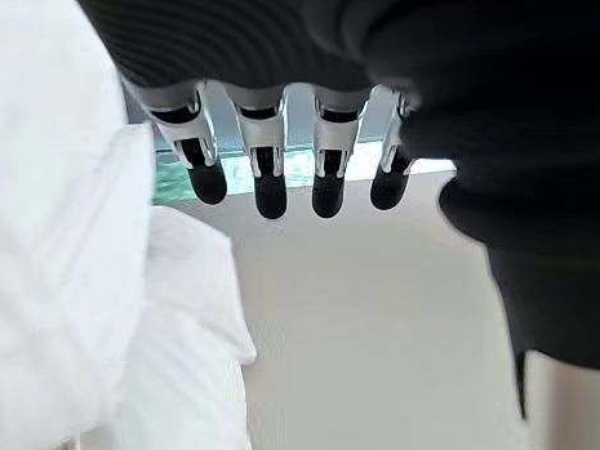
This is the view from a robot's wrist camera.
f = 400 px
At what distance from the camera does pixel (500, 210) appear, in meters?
Around 0.067 meters.
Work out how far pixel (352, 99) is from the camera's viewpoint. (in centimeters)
That's 12.0 centimeters.
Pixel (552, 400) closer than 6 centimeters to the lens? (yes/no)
no
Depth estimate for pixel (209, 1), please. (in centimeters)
7.4 centimeters from the camera.
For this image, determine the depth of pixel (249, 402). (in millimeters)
Close to 562 millimeters.
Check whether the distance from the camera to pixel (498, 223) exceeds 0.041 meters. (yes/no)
yes
